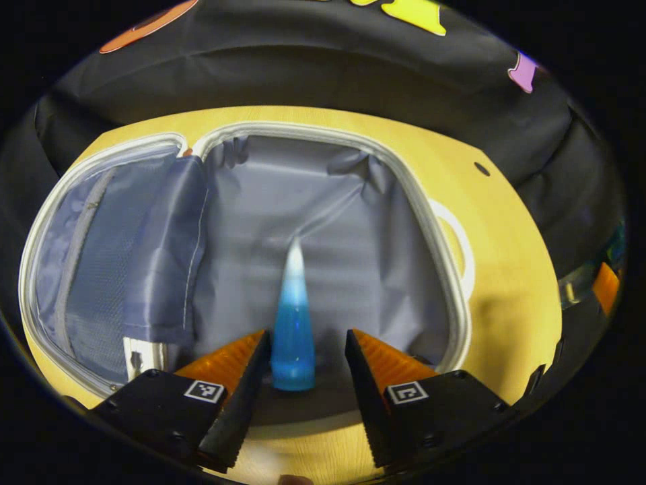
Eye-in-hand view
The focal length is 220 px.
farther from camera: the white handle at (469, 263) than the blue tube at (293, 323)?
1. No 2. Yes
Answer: 2
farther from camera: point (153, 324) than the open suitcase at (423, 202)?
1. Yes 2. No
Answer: 2
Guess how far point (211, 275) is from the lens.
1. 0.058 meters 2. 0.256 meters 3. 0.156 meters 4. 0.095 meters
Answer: 3
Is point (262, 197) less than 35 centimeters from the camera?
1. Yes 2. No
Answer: 1
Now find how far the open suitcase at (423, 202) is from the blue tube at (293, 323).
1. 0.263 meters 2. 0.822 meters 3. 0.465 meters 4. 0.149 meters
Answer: 4
